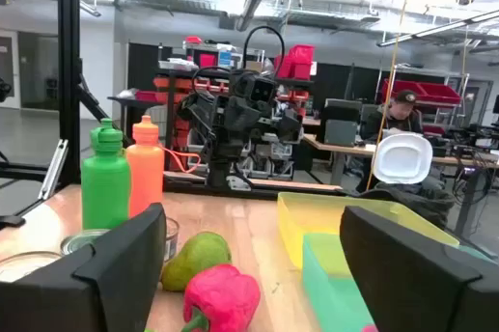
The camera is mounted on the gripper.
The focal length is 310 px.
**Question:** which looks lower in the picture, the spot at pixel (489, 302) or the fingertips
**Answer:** In the picture, the spot at pixel (489, 302) appears lower than the fingertips.

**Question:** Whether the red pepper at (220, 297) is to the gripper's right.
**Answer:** no

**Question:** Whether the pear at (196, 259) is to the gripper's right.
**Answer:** no

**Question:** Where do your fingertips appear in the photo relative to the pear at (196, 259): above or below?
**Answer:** In the photo, the fingertips are above the pear at (196, 259).

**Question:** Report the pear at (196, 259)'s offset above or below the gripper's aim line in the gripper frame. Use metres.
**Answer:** The up/down offset of the pear at (196, 259) from the tool axis, in gripper coordinates, is 0.187 metres down.

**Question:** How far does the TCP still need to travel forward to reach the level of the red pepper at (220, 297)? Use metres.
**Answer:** Approximately 0.145 metres.

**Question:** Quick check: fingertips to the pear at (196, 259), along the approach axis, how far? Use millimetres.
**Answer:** Around 220 millimetres to go.

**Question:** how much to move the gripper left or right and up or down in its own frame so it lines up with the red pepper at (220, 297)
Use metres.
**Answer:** Shift 0.012 metres to the left and 0.174 metres down.

